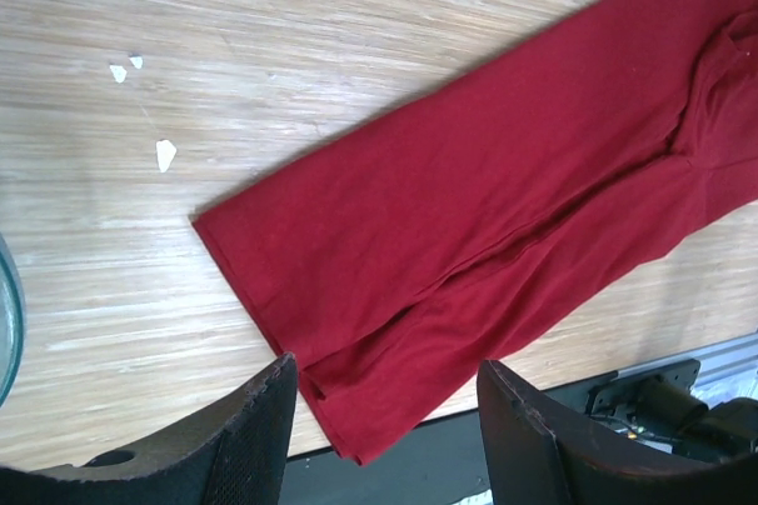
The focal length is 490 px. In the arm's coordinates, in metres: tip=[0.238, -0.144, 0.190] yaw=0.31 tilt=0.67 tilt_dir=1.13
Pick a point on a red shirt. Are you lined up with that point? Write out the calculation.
Red shirt: at (499, 213)
Spot straight below the gripper: (250, 230)
Offset right in the picture: about 0.181 m
Offset up in the picture: about -0.006 m, after correcting for the viewing angle (in raw pixels, the point is above the landing spot)
Picture right, in the arm's axes = (cos(yaw), sin(yaw)) = (cos(0.31), sin(0.31)) = (0.952, 0.305)
Picture up, in the arm's axes = (-sin(yaw), cos(yaw)) = (-0.305, 0.952)
Move = offset right * picture right + offset up * picture up = 0.181 * (0.952, 0.305) + (-0.006) * (-0.305, 0.952) = (0.174, 0.049) m
Goal = tip + move = (0.238, -0.144) + (0.174, 0.049) = (0.412, -0.095) m
Distance to move = sqrt(0.174^2 + 0.049^2) = 0.181 m
Lined up (within 0.02 m)? 0.181 >= 0.02, so no
